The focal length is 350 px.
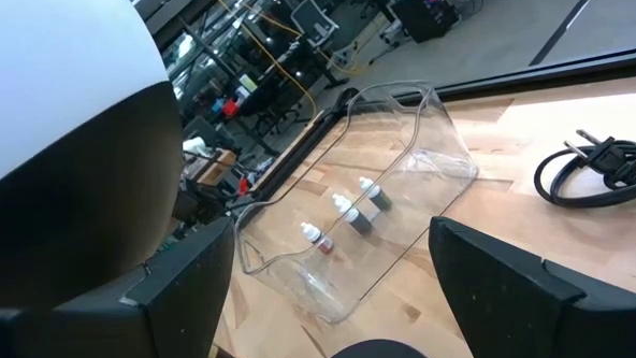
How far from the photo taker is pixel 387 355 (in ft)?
0.824

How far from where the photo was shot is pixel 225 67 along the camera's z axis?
13.292 ft

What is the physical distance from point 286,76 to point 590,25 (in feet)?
10.403

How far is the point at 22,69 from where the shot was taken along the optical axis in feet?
0.309

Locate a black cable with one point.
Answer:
(600, 173)

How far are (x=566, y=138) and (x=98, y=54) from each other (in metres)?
0.355

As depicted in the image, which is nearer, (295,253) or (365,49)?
(295,253)

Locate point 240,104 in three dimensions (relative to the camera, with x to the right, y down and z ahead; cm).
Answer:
(-93.8, -89.0, 416.9)

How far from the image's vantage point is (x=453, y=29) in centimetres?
317.9

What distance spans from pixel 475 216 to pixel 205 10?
4320 mm

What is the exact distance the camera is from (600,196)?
244mm

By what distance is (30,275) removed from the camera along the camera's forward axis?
10.1 centimetres

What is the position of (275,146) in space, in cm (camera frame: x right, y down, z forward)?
(-54.8, -41.4, 448.2)

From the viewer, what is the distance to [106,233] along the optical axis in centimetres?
11.6

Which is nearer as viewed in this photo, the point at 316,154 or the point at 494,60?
the point at 316,154

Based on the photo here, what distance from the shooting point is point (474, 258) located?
9.0 cm

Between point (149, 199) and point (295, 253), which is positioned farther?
point (295, 253)

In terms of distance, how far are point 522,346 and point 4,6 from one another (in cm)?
15.7
